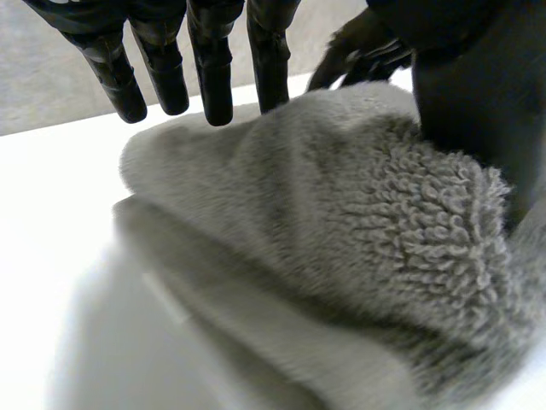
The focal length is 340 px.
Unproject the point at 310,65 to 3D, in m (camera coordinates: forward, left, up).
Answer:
(0.877, -0.095, 0.374)

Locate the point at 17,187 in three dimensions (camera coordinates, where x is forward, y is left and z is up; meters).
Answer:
(0.327, 0.253, 0.020)

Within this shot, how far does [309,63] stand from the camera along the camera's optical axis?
0.876 m

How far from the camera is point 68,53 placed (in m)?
0.559

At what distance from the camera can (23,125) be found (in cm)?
55.3

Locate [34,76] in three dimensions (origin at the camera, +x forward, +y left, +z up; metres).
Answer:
(0.542, 0.391, 0.214)

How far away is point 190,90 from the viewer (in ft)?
2.309

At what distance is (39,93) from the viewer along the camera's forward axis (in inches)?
21.78

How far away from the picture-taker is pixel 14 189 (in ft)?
1.068

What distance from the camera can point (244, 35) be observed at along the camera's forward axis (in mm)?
736

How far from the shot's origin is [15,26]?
0.510 meters

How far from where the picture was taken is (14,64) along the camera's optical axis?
523mm
